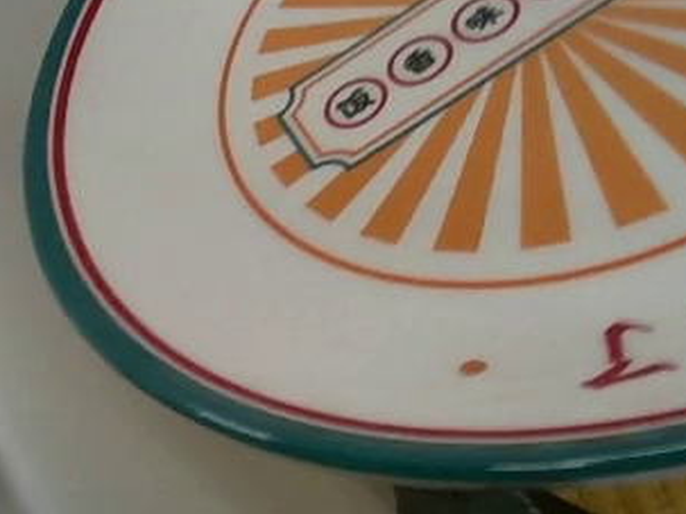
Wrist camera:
Prompt: Give me the depth of the surface at 75,60.
Response: Approx. 17.4 cm.

Prompt: Give me the depth of the surface at 114,132.
Response: Approx. 16.1 cm.

Prompt: Give me the depth of the surface at 460,277.
Response: Approx. 12.5 cm.

Prompt: Give me the depth of the surface at 41,413.
Response: Approx. 15.0 cm.

Prompt: Give me the depth of the surface at 537,458.
Response: Approx. 10.2 cm.

Prompt: Give me the depth of the surface at 41,134.
Response: Approx. 16.5 cm.

